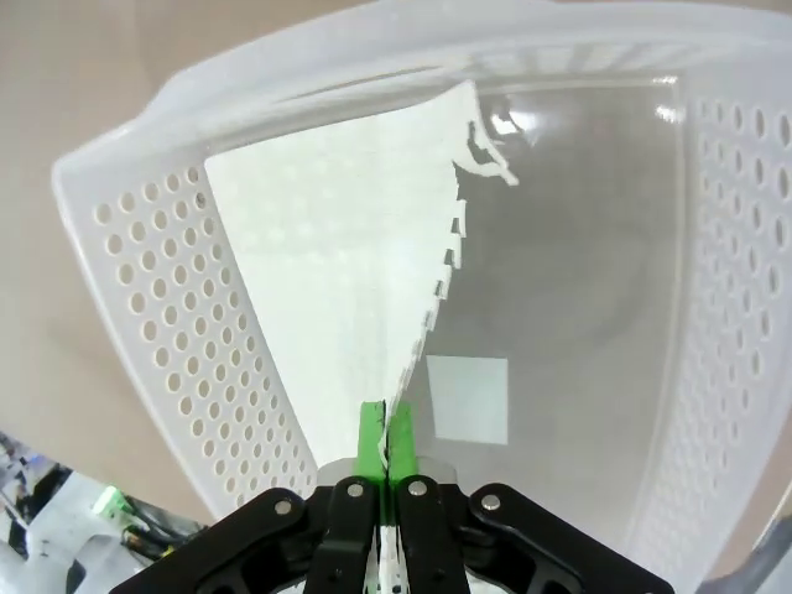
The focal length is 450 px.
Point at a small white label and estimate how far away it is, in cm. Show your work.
Pixel: (468, 400)
Endpoints: (431, 400), (507, 400)
Apparent size = 507 - 431 = 76 px
Actual size: about 3.6 cm
Depth = focal length * actual size / apparent size = 450 * 3.6 / 76 = 21.3 cm
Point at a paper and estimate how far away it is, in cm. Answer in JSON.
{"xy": [335, 284], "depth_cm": 19.0}
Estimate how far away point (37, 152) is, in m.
0.214
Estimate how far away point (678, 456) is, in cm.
15.6
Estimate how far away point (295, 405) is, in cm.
23.4
